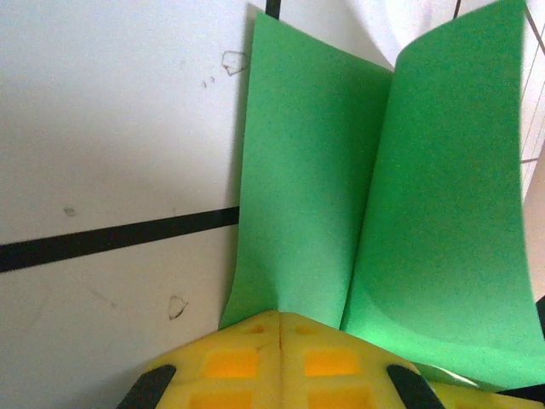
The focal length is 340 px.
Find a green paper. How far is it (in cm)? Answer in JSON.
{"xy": [317, 98], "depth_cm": 8.1}
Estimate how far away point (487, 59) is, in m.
0.064
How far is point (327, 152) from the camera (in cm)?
9.0
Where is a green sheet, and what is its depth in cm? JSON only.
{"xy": [439, 294], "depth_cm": 8.2}
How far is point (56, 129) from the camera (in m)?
0.044
